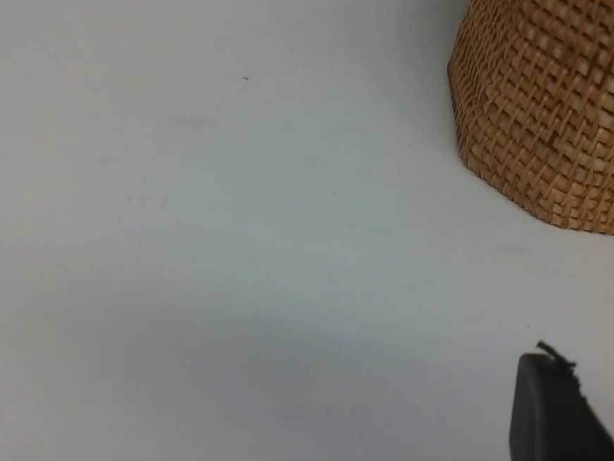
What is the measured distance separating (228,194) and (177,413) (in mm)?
110

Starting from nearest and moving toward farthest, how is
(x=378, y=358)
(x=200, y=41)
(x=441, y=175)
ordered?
(x=378, y=358) → (x=441, y=175) → (x=200, y=41)

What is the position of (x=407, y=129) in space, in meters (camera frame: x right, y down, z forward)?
(0.056, -0.057, 0.353)

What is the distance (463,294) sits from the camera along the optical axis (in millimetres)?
273

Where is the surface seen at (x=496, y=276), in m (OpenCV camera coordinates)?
(0.086, 0.021, 0.284)

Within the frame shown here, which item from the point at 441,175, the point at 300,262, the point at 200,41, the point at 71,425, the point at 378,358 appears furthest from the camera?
the point at 200,41

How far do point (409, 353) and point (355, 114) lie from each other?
157 mm

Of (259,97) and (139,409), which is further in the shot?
(259,97)

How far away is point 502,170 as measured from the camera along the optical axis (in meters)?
0.320

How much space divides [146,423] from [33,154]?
14.2 centimetres

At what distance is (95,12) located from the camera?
1.252ft

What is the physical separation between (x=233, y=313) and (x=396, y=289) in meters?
0.070

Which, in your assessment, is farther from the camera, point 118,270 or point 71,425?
point 118,270

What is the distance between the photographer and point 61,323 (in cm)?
23.3

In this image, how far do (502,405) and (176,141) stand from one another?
0.625ft

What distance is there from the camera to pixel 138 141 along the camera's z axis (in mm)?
309

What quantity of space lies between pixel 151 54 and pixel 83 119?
2.75 inches

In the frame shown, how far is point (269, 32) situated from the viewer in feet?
1.314

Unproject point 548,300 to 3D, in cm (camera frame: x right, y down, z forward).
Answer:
(10.8, 3.1, 27.9)

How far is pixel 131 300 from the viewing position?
0.245m

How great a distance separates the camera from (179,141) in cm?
31.4

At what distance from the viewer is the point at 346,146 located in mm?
333

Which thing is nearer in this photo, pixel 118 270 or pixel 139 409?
pixel 139 409
